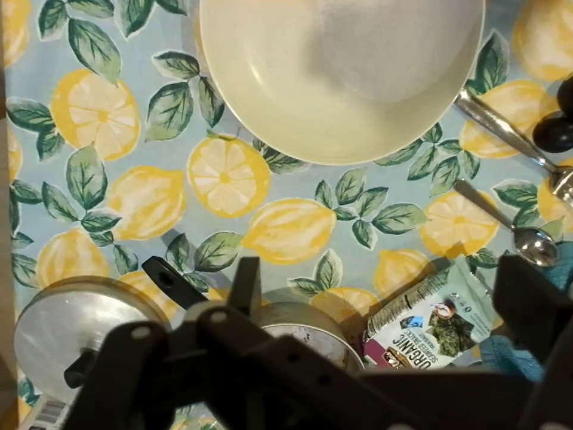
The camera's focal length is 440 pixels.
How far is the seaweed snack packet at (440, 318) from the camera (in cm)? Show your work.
True size: about 13.7 cm
Edges: (373, 363), (486, 288)
Size in the image = sqrt((486 - 373)^2 + (363 - 288)^2) = 136 px
Distance from the camera = focal length * true size / size in the image = 440 * 13.7 / 136 = 44.3 cm
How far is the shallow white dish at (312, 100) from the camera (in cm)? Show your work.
True size: about 19.7 cm
Edges: (215, 82), (464, 82)
Size in the image = 464 - 215 = 249 px
Distance from the camera = focal length * true size / size in the image = 440 * 19.7 / 249 = 34.8 cm
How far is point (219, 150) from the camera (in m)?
0.396
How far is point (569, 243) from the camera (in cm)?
44.0
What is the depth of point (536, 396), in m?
0.077
